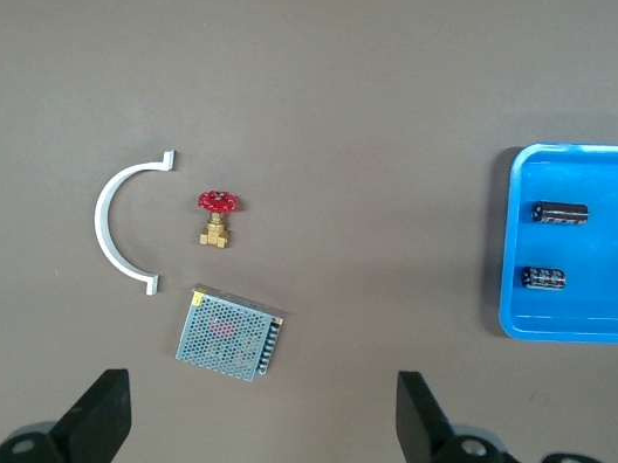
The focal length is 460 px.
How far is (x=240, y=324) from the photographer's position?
0.611 m

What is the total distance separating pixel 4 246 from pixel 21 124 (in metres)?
0.175

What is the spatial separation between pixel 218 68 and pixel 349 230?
0.284 metres

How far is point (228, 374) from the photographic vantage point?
2.044 feet

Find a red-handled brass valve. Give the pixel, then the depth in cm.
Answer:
[217, 218], 60.4 cm

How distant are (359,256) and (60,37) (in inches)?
19.97

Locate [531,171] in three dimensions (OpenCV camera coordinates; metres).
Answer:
(0.303, -0.082, 0.626)

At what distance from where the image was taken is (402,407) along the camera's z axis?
0.478 ft

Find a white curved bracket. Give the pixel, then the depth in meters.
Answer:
(103,218), 0.615 meters

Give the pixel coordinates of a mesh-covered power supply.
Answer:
(226,333)

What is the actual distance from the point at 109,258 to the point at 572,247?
2.101 ft

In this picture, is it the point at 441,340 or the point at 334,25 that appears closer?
the point at 334,25

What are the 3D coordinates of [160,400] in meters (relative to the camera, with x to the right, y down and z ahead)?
(-0.217, 0.248, 0.658)

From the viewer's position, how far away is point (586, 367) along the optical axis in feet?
2.175

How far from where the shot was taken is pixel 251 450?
2.196ft

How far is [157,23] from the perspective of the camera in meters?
0.595

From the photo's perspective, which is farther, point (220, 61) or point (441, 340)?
point (441, 340)

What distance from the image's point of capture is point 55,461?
0.098m

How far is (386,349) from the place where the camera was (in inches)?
25.76
